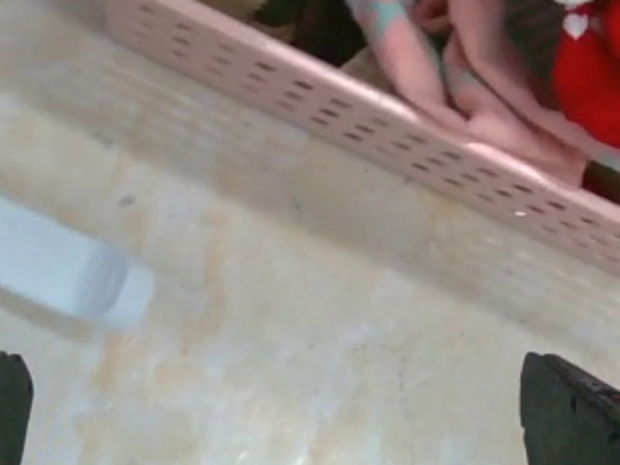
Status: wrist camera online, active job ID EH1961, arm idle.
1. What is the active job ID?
EH1961
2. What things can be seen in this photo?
A pink container with holes in its side holding soft cloth-like items and something red, a white object on a pale mottled surface, and dark gripper tips at the bottom corners.
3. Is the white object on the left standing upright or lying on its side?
Lying on its side
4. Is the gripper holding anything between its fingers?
No, there is nothing held between the gripper's fingers.
5. Where along the depth axis is the basket at 527,169, counting from the camera? Roughly is fine.
Roughly 290 mm
